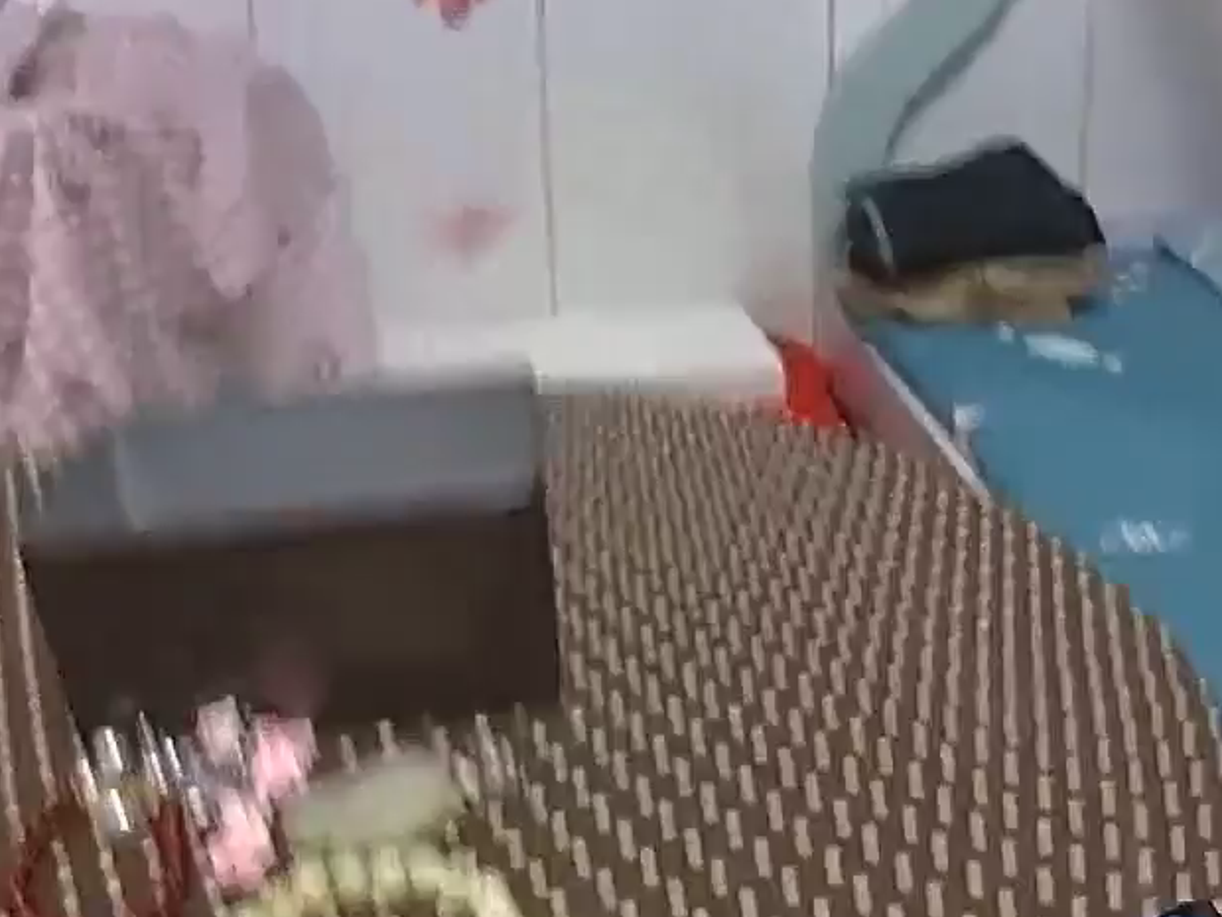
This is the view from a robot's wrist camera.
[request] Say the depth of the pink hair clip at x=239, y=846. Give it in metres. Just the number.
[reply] 0.353
